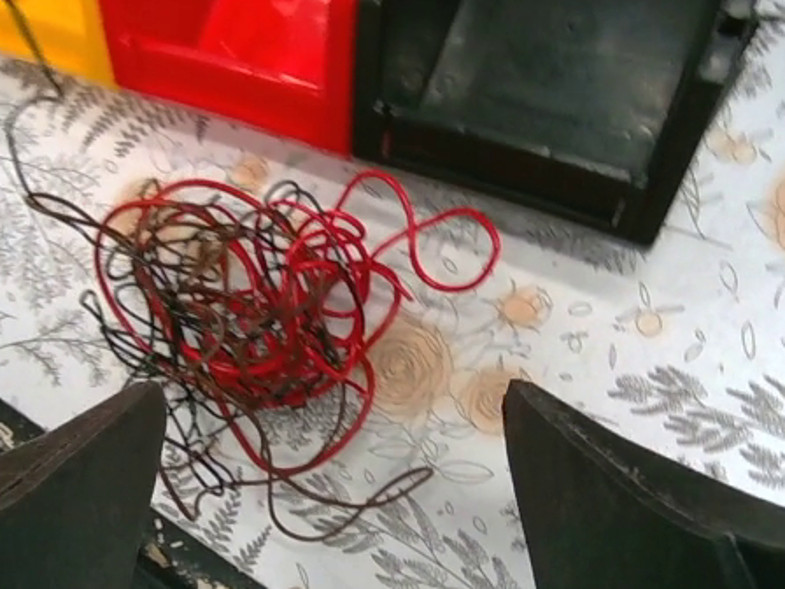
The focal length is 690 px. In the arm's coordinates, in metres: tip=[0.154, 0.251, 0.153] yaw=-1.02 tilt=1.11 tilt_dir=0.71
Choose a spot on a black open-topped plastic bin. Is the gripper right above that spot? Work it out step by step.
Black open-topped plastic bin: pixel (554, 32)
Going straight down, the gripper lands at: (436, 427)
Gap right in the picture ≈ 0.055 m
Gap up in the picture ≈ 0.164 m
Picture right, in the arm's axes = (cos(yaw), sin(yaw)) = (cos(-1.02), sin(-1.02)) = (0.523, -0.852)
Picture up, in the arm's axes = (-sin(yaw), cos(yaw)) = (0.852, 0.523)
Move = gap right * picture right + gap up * picture up = 0.055 * (0.523, -0.852) + 0.164 * (0.852, 0.523) = (0.168, 0.039) m
Target = tip + move = (0.154, 0.251) + (0.168, 0.039) = (0.322, 0.290) m
Distance to move = sqrt(0.168^2 + 0.039^2) = 0.172 m
Lined up (within 0.02 m)? 0.172 >= 0.02, so no
